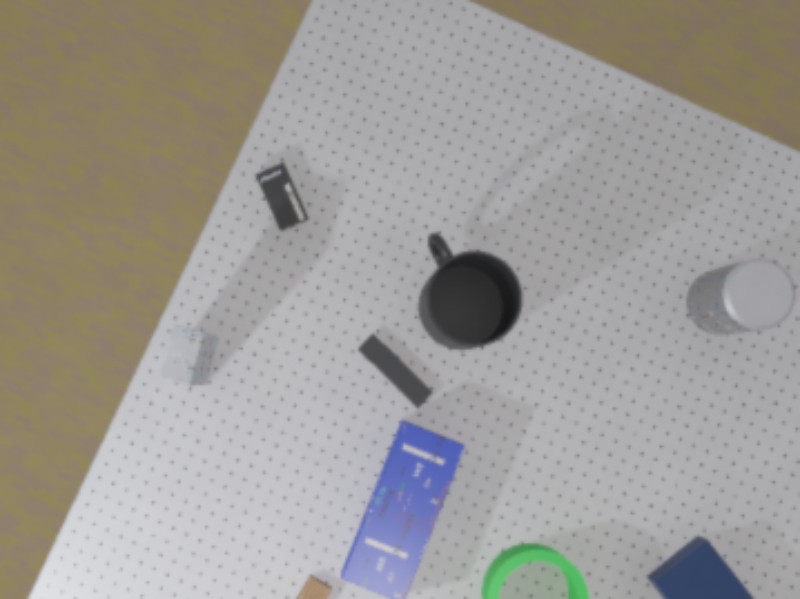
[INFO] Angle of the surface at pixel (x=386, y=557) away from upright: 90°
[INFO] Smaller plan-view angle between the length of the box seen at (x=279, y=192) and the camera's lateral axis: 66°
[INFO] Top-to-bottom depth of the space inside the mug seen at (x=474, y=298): 11 centimetres
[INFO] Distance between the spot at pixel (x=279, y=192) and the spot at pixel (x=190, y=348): 20 centimetres
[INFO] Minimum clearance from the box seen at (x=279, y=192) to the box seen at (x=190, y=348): 12 centimetres
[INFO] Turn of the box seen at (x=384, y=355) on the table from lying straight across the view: 44°
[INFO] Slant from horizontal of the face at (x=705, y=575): 0°
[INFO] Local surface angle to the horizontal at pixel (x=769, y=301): 0°
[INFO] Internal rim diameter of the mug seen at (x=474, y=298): 8 centimetres
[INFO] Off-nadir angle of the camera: 5°
